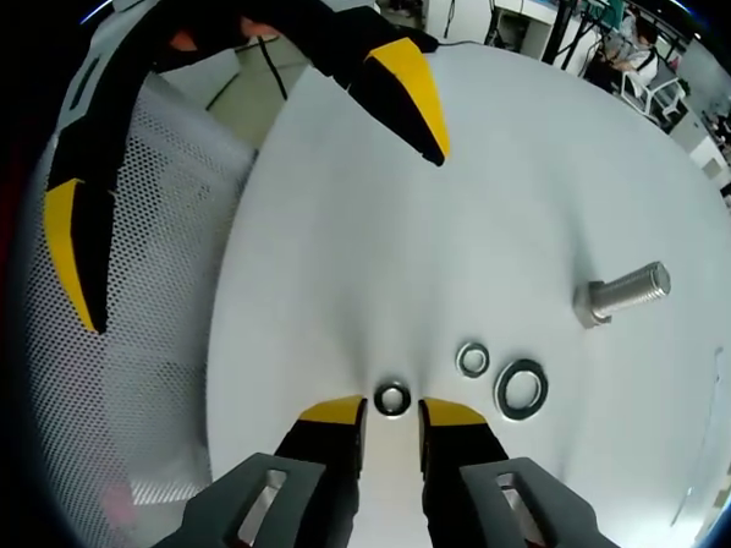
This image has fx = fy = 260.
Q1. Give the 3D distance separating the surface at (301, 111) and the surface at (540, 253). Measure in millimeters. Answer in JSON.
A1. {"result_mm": 229}

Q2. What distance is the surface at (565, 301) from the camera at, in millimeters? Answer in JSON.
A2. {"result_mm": 126}

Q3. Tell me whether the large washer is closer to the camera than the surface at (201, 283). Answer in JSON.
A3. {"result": true}

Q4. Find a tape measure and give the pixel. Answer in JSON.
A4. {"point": null}

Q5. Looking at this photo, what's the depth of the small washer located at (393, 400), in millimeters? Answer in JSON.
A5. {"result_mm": 121}

